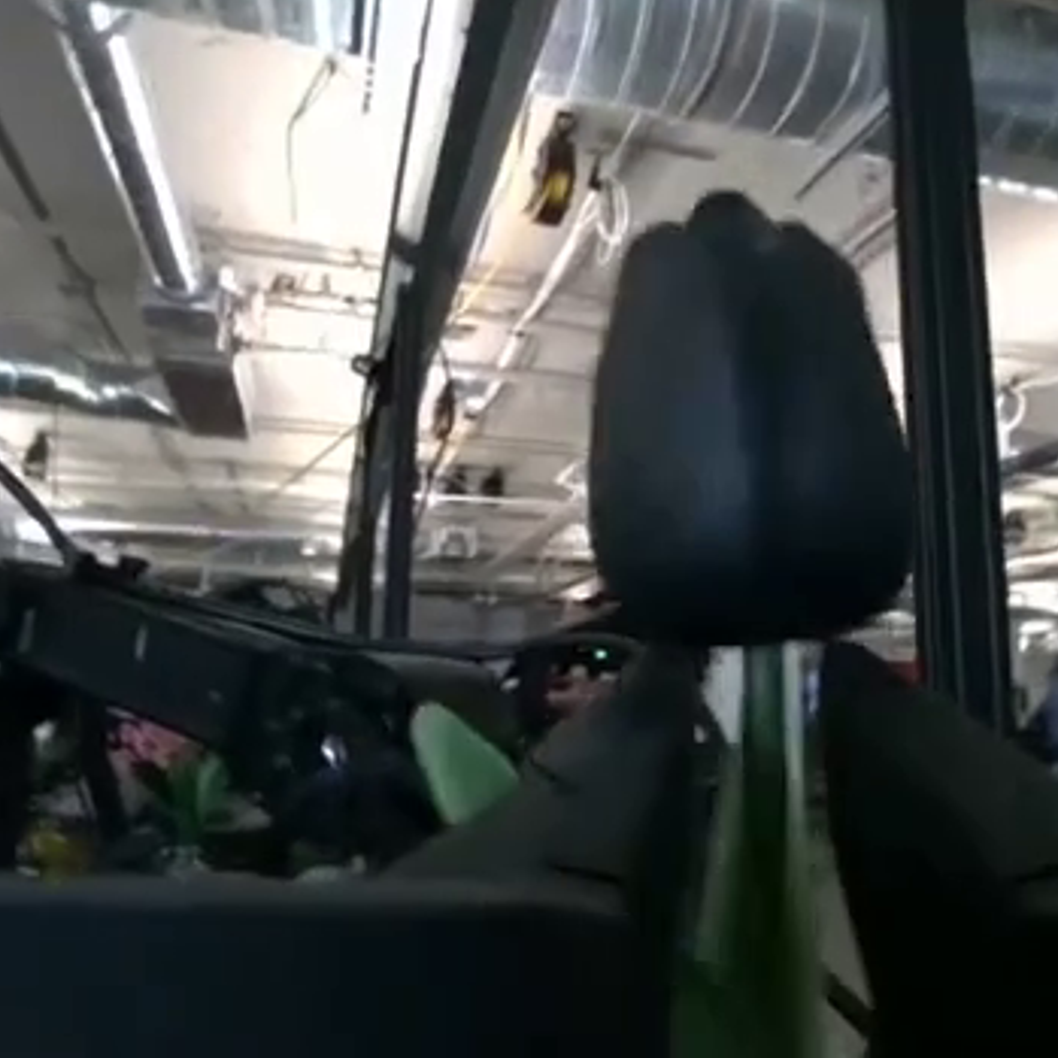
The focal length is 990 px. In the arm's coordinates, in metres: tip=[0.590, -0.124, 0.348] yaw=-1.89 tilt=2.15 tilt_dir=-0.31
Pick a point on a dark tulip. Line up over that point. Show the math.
Dark tulip: pixel (729, 468)
Going straight down, the gripper lands at: (770, 873)
Offset right in the picture: about -0.004 m
Offset up in the picture: about -0.015 m (measured parallel to the ground, though from here the point appears above the landing spot)
Picture right, in the arm's axes = (cos(yaw), sin(yaw)) = (cos(-1.89), sin(-1.89)) = (-0.314, -0.949)
Picture up, in the arm's axes = (-sin(yaw), cos(yaw)) = (0.949, -0.314)
Move = offset right * picture right + offset up * picture up = -0.004 * (-0.314, -0.949) + (-0.015) * (0.949, -0.314) = (-0.013, 0.009) m
Target = tip + move = (0.590, -0.124) + (-0.013, 0.009) = (0.577, -0.115) m
Distance to move = sqrt((-0.013)^2 + 0.009^2) = 0.016 m
Lined up before the move (within 0.02 m)? 0.016 < 0.02, so yes
